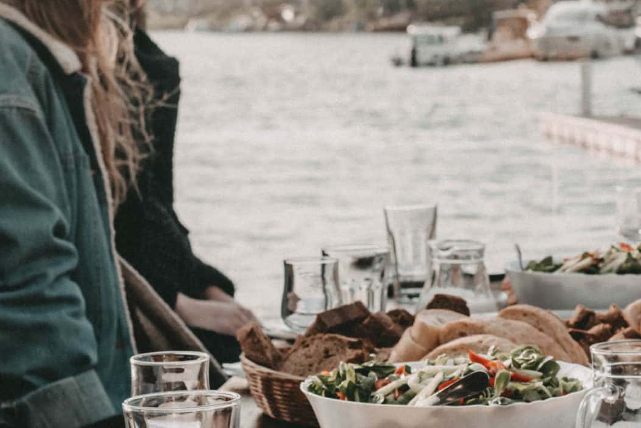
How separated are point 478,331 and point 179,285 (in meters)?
1.68

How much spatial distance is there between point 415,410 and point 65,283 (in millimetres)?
1043

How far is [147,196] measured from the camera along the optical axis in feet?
11.4

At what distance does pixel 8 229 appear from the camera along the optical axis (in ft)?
7.53

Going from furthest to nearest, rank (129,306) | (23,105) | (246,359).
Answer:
1. (129,306)
2. (23,105)
3. (246,359)

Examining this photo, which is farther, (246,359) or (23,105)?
(23,105)

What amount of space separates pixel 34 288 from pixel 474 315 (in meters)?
0.67

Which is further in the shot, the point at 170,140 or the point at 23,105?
the point at 170,140

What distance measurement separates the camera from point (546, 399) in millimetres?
1443

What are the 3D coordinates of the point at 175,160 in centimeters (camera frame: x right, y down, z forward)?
(-37, -14, 393)

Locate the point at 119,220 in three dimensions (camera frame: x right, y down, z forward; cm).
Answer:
(-45, 2, 342)

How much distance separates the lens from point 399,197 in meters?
5.07

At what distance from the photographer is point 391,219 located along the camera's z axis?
257 cm

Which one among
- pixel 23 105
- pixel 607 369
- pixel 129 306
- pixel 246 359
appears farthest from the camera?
pixel 129 306

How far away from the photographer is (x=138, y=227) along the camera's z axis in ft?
11.2

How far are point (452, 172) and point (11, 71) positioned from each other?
124 inches

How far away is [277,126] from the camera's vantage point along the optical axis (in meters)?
4.90

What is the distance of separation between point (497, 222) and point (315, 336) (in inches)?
148

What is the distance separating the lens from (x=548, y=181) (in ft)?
22.8

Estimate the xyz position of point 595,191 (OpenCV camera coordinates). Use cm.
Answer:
(168, -14, 896)

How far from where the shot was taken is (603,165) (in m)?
19.1

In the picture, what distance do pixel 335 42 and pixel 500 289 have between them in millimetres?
946

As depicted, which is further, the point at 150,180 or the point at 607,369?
the point at 150,180
